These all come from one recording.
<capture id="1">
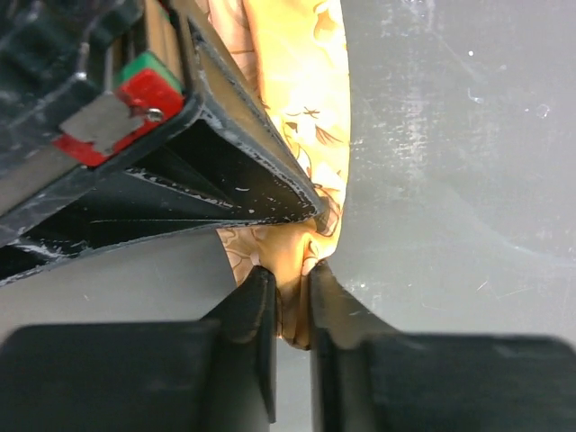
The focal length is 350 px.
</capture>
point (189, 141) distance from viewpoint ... 7.9 cm.
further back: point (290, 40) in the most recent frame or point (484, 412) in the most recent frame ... Point (290, 40) in the most recent frame.
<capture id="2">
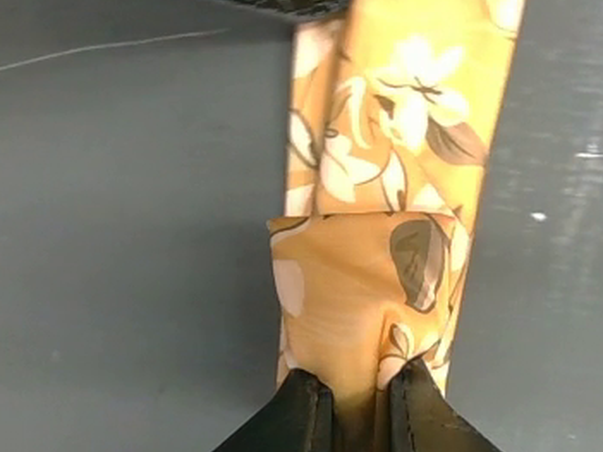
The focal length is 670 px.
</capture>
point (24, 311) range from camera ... 16.4 cm.
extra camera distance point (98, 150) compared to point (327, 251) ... 2.5 cm.
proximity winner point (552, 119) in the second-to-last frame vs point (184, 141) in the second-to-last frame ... Point (184, 141) in the second-to-last frame.
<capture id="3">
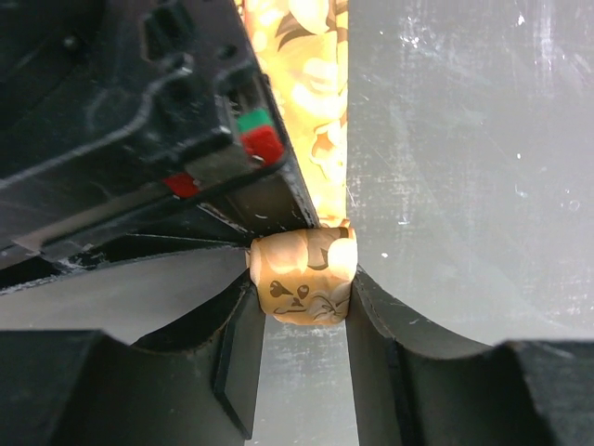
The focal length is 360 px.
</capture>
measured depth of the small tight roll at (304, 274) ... 11.6 cm.
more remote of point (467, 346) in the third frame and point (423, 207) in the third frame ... Point (423, 207) in the third frame.
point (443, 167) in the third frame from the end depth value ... 14.2 cm.
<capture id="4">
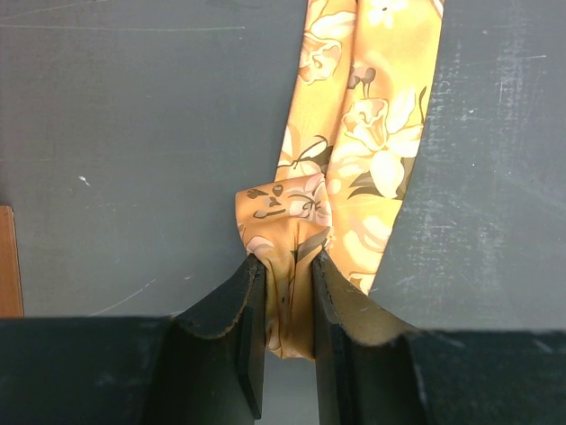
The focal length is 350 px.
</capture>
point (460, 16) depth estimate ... 14.1 cm.
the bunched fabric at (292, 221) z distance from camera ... 13.3 cm.
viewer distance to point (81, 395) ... 3.1 cm.
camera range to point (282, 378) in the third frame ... 16.7 cm.
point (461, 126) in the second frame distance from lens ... 13.7 cm.
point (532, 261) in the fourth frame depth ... 14.2 cm.
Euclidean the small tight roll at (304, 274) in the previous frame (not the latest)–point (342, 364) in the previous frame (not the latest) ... 7.5 cm.
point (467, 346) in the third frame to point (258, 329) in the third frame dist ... 7.1 cm.
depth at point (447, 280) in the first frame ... 15.6 cm.
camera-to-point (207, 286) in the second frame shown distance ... 15.5 cm.
